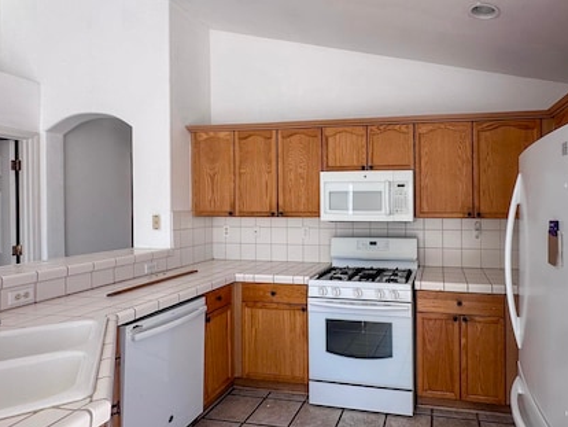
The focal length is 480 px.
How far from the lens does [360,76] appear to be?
395 centimetres

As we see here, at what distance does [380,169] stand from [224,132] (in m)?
1.25

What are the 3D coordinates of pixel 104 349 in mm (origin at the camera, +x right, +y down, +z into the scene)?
(-583, 442, 1511)

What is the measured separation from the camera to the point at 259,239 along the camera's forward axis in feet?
13.5

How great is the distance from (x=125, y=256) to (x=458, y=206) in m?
2.30

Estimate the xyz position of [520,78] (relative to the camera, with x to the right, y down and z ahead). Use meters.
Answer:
(1.71, -0.97, 3.68)

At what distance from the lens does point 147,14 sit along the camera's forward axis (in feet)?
11.5

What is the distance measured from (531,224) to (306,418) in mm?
1948

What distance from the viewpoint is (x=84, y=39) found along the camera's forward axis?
3635 mm

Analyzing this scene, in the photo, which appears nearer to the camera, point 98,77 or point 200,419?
point 200,419

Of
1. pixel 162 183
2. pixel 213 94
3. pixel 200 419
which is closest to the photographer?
pixel 200 419

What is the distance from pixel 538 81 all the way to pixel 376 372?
239 cm

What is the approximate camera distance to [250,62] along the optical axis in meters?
4.14

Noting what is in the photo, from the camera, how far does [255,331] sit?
342 centimetres

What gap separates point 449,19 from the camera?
9.34ft

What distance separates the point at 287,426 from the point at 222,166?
1.99 m

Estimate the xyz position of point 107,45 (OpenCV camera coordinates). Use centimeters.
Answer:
(-131, -124, 358)

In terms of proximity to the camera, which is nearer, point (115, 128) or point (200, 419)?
point (200, 419)

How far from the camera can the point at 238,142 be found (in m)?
3.82

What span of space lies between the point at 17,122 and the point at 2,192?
22.7 inches

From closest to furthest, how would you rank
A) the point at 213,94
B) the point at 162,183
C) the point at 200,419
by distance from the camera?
the point at 200,419 < the point at 162,183 < the point at 213,94

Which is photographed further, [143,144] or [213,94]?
[213,94]

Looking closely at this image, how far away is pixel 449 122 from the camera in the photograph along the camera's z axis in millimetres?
3469
